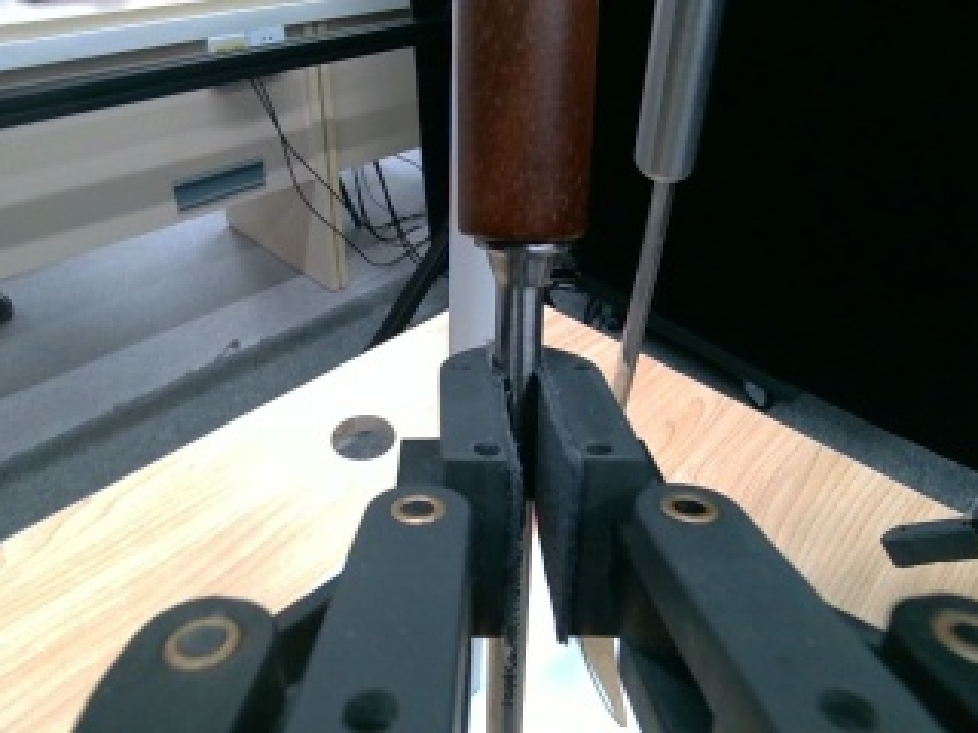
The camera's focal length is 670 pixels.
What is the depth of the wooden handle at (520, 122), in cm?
9.1
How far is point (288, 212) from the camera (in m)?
1.785
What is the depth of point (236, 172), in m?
1.448
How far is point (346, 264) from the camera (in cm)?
176.9
